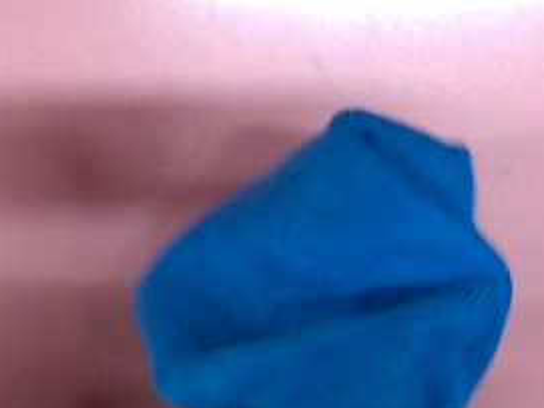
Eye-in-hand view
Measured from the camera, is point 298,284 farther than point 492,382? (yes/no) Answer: no
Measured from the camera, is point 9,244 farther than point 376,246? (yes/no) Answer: yes
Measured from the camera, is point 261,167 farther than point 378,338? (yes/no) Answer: yes
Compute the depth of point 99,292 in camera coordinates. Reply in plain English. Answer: Looks like 208mm.
